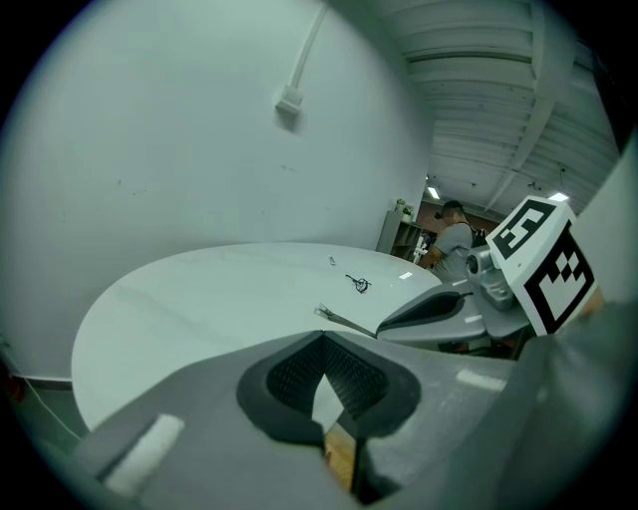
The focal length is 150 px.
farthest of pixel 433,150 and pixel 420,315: pixel 433,150
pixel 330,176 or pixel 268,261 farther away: pixel 330,176
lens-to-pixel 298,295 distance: 0.326 meters
